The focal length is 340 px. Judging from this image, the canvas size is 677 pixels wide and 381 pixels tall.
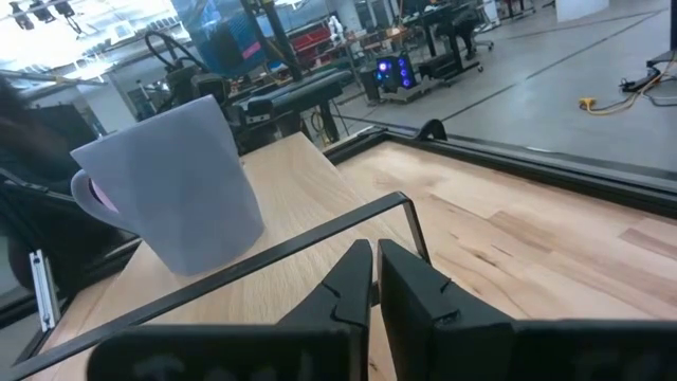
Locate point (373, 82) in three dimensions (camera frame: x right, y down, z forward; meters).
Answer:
(0.490, -1.595, 4.967)

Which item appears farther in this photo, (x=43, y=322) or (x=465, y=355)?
(x=43, y=322)

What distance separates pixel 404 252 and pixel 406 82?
15.776ft

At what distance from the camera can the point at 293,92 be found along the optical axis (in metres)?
1.119

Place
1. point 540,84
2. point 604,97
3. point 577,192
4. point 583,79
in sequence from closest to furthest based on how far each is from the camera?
point 577,192, point 604,97, point 583,79, point 540,84

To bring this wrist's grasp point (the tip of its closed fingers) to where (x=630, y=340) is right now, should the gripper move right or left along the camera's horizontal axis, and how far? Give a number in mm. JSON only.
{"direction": "right", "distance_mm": 19}

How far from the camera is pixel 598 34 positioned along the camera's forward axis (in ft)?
13.634

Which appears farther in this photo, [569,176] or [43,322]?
[43,322]

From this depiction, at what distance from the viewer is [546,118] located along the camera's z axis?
107.23 inches

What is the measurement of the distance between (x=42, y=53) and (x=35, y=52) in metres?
0.058

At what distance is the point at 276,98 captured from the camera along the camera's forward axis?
1.124m

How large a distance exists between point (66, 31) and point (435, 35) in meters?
4.369

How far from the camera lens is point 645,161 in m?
1.815

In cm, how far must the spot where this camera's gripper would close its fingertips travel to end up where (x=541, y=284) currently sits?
25.7

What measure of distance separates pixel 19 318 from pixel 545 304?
87.6cm

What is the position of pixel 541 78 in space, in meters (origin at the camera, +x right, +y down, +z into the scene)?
(2.097, -1.186, 3.559)

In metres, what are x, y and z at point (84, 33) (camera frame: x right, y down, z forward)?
(-2.821, -1.754, 3.751)

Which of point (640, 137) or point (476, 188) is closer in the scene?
point (476, 188)

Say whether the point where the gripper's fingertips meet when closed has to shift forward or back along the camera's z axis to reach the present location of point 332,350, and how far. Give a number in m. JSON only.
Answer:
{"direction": "back", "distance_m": 0.074}

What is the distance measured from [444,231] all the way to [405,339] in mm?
358

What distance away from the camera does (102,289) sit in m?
0.641

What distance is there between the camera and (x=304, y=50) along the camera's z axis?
479.1 centimetres

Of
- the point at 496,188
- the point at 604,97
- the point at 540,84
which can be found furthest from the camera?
the point at 540,84

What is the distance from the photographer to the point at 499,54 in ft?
16.409

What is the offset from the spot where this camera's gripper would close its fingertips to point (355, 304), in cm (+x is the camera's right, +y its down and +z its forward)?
(-0.8, 0.2, -4.5)

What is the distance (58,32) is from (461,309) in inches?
197.11

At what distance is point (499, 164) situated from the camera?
497 millimetres
